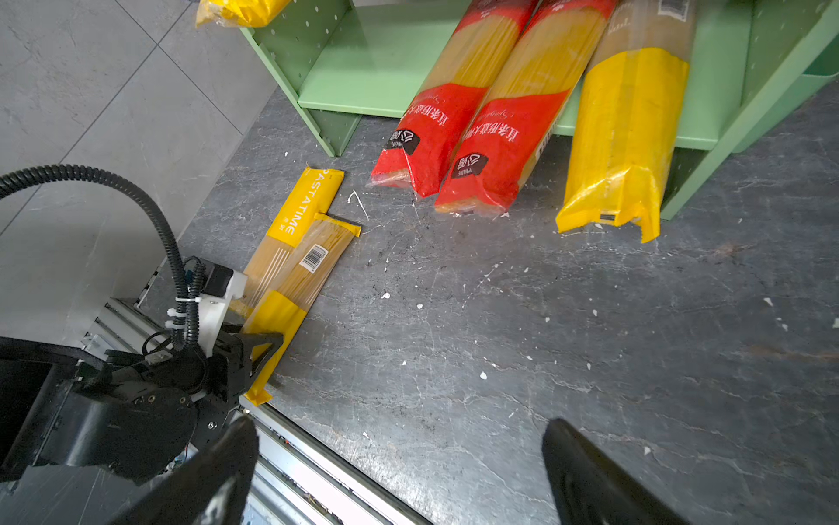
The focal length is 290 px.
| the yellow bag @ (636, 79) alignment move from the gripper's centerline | 18.8 cm right; 10.6 cm up. |
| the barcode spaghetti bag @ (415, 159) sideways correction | 0.8 cm right. |
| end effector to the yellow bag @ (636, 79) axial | 21.7 cm. |
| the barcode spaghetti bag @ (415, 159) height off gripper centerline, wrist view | 4.5 cm up. |
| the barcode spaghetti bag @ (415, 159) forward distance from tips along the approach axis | 22.9 cm. |
